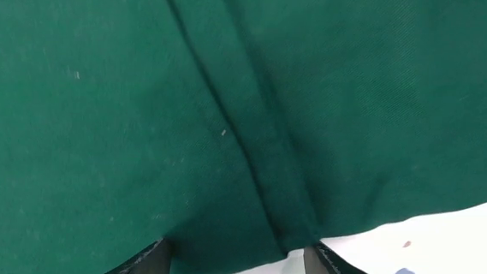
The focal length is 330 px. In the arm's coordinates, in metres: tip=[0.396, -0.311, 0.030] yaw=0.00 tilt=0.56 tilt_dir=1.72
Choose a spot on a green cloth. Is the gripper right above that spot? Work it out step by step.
Green cloth: pixel (246, 121)
Where the gripper would land: (238, 240)
Gap right in the picture ≈ 0.004 m
Gap up in the picture ≈ 0.054 m
Picture right, in the arm's axes = (cos(yaw), sin(yaw)) = (cos(0.00), sin(0.00)) = (1.000, 0.000)
Picture up, in the arm's axes = (-sin(yaw), cos(yaw)) = (0.000, 1.000)
Move = gap right · picture right + gap up · picture up = 0.004 · (1.000, 0.000) + 0.054 · (0.000, 1.000) = (0.004, 0.054) m
New position = tip + move = (0.396, -0.311) + (0.004, 0.054) = (0.400, -0.257) m
Distance to move = √(0.004² + 0.054²) = 0.054 m
Lined up (within 0.02 m)? 0.054 ≥ 0.02, so no
